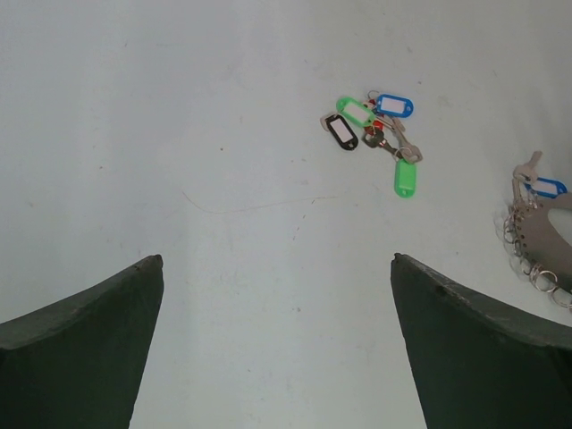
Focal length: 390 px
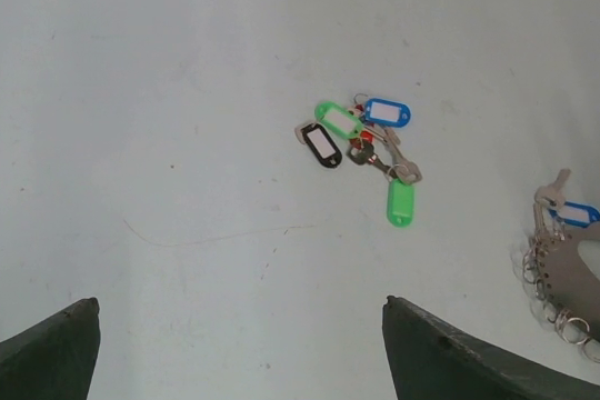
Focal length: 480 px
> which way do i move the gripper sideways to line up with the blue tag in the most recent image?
right
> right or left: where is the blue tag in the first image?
right
